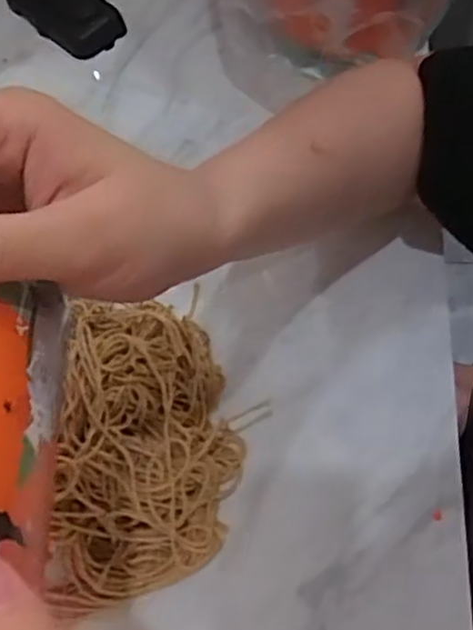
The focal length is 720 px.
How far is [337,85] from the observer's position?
0.381 metres

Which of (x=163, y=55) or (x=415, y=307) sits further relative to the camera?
(x=163, y=55)

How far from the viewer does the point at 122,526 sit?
0.395 m

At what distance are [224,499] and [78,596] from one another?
3.53 inches

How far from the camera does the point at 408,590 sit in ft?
1.279

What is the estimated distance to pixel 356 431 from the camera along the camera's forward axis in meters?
0.426

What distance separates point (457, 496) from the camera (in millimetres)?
400

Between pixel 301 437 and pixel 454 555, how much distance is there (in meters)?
0.101

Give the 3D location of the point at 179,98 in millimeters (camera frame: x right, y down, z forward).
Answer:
(-44, -166, 543)

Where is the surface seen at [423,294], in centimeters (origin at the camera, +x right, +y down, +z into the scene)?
(11.9, -1.3, 45.7)

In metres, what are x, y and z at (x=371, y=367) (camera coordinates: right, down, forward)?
(0.082, 0.032, 0.441)

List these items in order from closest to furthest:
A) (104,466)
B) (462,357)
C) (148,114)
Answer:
(104,466)
(148,114)
(462,357)

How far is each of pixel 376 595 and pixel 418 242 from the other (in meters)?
0.210

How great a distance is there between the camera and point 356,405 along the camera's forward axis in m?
0.432

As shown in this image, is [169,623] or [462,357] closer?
[169,623]

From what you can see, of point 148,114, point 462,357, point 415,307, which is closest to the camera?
point 415,307

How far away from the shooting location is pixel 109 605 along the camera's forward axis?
1.294 ft

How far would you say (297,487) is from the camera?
1.361ft

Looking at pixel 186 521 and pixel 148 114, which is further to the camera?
pixel 148 114

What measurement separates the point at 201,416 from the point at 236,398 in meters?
0.023

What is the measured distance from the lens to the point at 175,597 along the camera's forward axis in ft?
1.300

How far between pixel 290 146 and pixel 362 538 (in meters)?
0.216

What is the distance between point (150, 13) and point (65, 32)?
0.070 metres
